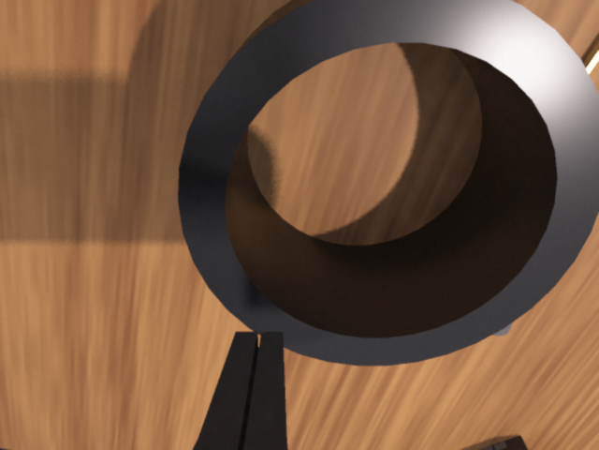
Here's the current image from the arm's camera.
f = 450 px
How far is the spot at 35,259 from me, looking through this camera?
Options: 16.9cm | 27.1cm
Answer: 16.9cm
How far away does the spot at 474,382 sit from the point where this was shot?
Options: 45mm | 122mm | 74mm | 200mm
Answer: 200mm
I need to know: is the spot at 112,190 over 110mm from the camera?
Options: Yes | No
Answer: Yes
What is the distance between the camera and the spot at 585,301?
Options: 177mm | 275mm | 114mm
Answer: 177mm
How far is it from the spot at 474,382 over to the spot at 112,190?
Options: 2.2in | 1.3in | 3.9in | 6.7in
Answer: 6.7in
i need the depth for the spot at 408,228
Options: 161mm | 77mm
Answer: 161mm
